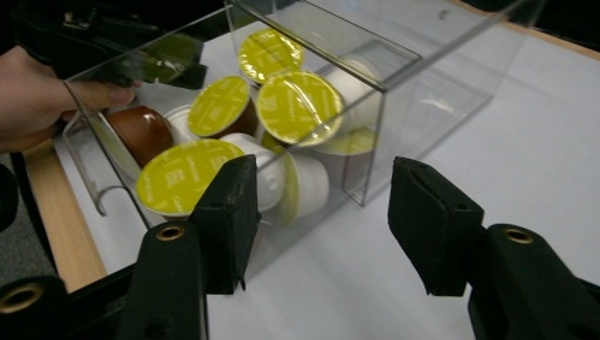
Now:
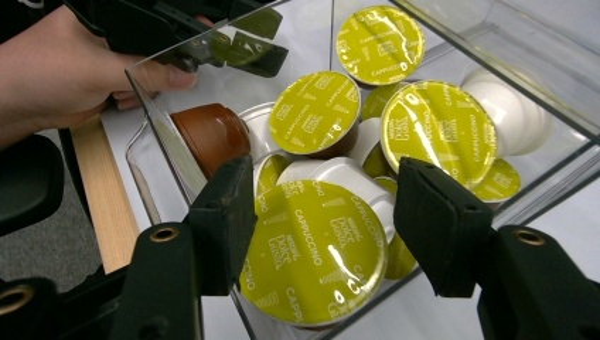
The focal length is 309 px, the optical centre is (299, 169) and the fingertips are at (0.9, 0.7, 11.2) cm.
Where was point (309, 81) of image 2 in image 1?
[216, 85]
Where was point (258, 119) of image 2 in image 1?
[180, 118]
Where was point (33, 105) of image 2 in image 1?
out of view
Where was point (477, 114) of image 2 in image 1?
[327, 89]
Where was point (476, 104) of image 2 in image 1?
[327, 83]
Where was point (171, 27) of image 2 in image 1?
[106, 53]
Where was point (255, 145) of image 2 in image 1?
[178, 137]
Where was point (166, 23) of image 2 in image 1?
[102, 50]
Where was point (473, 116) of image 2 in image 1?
[324, 91]
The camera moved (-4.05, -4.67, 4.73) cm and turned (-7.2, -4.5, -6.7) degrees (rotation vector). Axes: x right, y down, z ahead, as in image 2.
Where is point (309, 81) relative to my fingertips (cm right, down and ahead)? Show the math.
Match in image 1: (216, 85)
Lens distortion: small
With the camera's turn undone = (216, 85) rotated by (7.2, 4.5, 6.7) degrees = (251, 35)
Parallax in x = 251 - 309 = -58 px
Pixels from centre = 251 - 299 = -48 px
Depth = (focal length * move right - pixels from centre * move ahead) / parallax = (309 * (-4.05) - (-48) * 4.73) / (-58) = (-1251.45 - (-227.04)) / (-58) = -1024.41 / (-58) = 17.7 cm
Right of the camera = (x - centre x) * depth / focal length = (309 - 299) * 17.7 / 309 = 0.6 cm
Down from the camera = (y - centre y) * depth / focal length = (81 - 169) * 17.7 / 309 = -5.0 cm
Offset = (right, down, depth) - fingertips = (0.6, -5.0, 17.7) - (0.9, 0.7, 11.2) = (-0.3, -5.7, 6.5) cm
Is that point where the fingertips would close? no
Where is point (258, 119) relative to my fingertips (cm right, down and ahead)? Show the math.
Match in image 1: (180, 118)
Lens distortion: small
With the camera's turn undone = (180, 118) rotated by (7.2, 4.5, 6.7) degrees = (213, 67)
Parallax in y = 67 - 119 = -52 px
Pixels from centre = 67 - 169 = -102 px
Depth = (focal length * move down - pixels from centre * move ahead) / parallax = (309 * (-4.67) - (-102) * 4.73) / (-52) = (-1443.03 - (-482.46)) / (-52) = -960.57 / (-52) = 18.5 cm
Right of the camera = (x - centre x) * depth / focal length = (258 - 299) * 18.5 / 309 = -2.5 cm
Down from the camera = (y - centre y) * depth / focal length = (119 - 169) * 18.5 / 309 = -3.0 cm
Offset = (right, down, depth) - fingertips = (-2.5, -3.0, 18.5) - (0.9, 0.7, 11.2) = (-3.4, -3.7, 7.3) cm
Is that point where the fingertips would close? no
